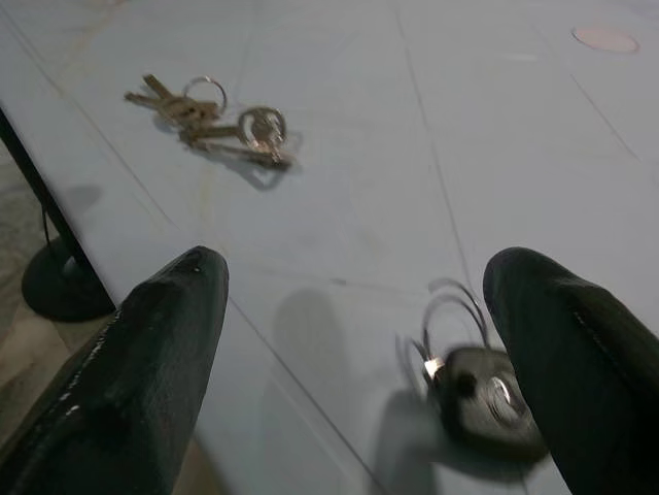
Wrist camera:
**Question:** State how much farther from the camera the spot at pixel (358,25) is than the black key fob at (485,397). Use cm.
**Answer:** 16.8 cm

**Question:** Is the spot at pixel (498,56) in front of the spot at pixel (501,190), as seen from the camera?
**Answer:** nope

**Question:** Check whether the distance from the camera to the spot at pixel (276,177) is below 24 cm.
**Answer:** yep

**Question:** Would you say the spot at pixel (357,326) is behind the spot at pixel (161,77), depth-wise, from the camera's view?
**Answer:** nope

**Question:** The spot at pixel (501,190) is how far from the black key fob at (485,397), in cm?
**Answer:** 9.8 cm

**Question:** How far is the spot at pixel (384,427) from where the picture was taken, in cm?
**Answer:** 11.1 cm

